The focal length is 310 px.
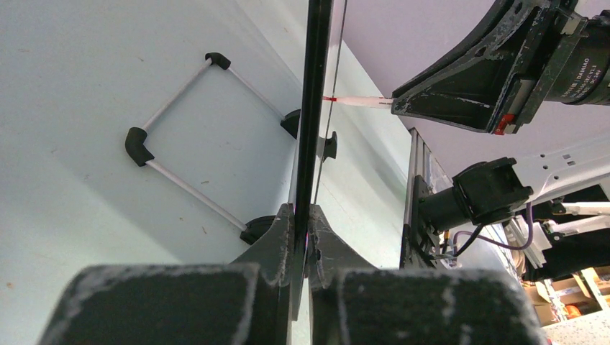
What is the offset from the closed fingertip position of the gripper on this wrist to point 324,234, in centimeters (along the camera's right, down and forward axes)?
(0.7, 0.1, -4.7)

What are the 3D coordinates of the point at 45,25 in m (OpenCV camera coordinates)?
(-0.165, -0.093, 0.193)

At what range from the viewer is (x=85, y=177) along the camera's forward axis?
6.74 inches

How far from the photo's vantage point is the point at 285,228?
107 mm

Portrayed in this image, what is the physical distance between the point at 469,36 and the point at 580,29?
0.239ft

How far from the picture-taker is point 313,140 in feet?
0.34

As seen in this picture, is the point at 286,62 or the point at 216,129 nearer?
the point at 216,129

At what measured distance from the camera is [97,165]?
17.9cm

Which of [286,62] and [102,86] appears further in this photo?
[286,62]

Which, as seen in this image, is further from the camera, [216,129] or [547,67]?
[216,129]

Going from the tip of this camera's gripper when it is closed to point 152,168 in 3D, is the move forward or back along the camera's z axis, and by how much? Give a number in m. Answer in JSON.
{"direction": "forward", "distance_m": 0.055}

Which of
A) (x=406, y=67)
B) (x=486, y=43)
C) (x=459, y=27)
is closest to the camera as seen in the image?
(x=486, y=43)

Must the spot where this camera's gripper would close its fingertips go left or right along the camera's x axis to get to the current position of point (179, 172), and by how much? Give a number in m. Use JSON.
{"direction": "left", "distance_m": 0.089}

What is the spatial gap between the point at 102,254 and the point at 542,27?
30.2 centimetres

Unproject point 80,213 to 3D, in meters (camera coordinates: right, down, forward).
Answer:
(-0.119, 0.021, 0.162)

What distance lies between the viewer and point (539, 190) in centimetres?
41.8

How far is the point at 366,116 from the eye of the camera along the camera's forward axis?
1.852ft

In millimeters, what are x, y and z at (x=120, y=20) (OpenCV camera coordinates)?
(-146, -119, 240)

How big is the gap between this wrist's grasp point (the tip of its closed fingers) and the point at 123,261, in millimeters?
104

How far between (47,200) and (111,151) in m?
0.05

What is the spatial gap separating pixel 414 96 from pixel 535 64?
3.39 inches

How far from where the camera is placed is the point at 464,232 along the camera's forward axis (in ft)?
1.91

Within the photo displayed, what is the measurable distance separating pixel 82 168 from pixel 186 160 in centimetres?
6.7

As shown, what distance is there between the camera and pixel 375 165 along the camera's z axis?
0.50 meters

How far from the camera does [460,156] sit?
29.70 inches

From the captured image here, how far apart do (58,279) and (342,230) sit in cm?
25.3

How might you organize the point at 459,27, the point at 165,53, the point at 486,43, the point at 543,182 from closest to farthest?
the point at 486,43 < the point at 165,53 < the point at 543,182 < the point at 459,27
